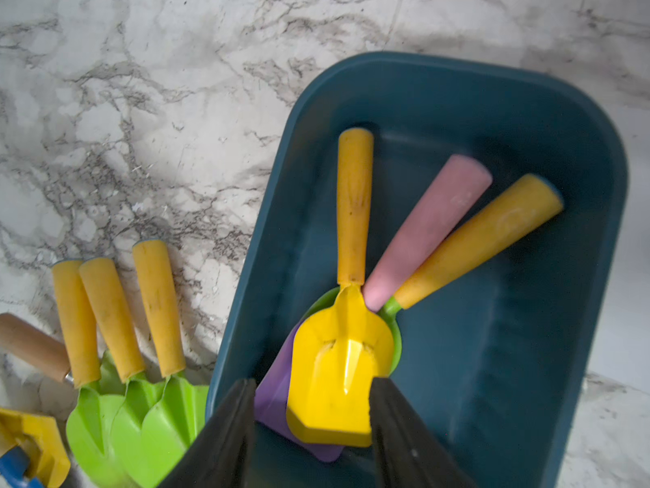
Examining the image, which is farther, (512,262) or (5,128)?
(5,128)

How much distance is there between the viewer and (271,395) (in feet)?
0.575

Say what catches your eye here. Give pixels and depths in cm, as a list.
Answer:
- yellow shovel (339, 371): 16.9 cm
- yellow handle (479, 240): 16.1 cm
- storage box (547, 338): 14.4 cm
- pink handle (428, 228): 16.3 cm

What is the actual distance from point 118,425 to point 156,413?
0.114 ft

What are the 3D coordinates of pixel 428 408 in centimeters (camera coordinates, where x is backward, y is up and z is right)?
(-19.1, -10.4, 6.9)

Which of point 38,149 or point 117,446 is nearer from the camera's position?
point 117,446

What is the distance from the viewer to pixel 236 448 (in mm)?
74

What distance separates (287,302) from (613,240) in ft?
0.581

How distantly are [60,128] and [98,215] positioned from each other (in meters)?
0.103

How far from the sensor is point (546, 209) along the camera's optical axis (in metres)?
0.151

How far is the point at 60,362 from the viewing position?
0.208 m

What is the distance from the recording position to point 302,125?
0.527ft

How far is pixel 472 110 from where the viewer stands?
167 millimetres

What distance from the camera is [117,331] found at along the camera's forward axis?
7.99 inches

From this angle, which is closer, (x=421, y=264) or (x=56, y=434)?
(x=421, y=264)

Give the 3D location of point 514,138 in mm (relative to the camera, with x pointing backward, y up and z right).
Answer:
(-174, 59, 113)

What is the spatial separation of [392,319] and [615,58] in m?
0.220

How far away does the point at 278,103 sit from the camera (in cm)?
22.8
